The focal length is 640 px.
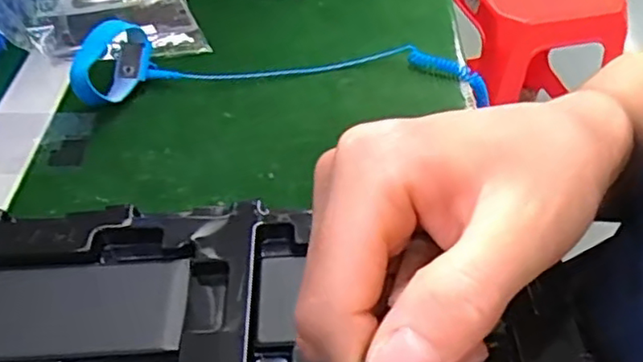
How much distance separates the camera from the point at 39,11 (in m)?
0.507

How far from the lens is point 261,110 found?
0.468 meters

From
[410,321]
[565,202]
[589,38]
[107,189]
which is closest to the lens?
[410,321]

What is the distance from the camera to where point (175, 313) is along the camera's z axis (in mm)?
278

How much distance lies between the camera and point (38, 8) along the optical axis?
1.668 ft

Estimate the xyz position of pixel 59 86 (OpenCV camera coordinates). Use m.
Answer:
(-0.186, -0.067, 0.475)

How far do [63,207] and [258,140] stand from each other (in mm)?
128

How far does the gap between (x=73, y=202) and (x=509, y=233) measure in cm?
32.1

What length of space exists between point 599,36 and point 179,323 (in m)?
1.067

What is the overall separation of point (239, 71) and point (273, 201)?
0.455 ft

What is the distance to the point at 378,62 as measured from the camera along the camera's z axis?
0.507 meters

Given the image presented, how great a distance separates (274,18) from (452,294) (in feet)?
1.485

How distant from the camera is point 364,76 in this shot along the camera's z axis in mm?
498

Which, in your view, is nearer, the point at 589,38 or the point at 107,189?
the point at 107,189

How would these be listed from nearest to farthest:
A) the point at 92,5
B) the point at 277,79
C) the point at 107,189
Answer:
the point at 107,189 → the point at 277,79 → the point at 92,5

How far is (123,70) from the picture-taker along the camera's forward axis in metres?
0.477

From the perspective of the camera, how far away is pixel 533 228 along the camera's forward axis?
6.09 inches

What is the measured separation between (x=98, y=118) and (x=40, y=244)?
7.32 inches

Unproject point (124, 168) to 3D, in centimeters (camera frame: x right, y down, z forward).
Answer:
(-12.6, -0.8, 42.5)

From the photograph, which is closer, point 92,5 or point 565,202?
point 565,202

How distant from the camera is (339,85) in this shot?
1.614ft

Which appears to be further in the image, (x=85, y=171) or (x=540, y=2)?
(x=540, y=2)

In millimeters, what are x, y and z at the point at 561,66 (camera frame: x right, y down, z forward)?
(556, -266, 1442)
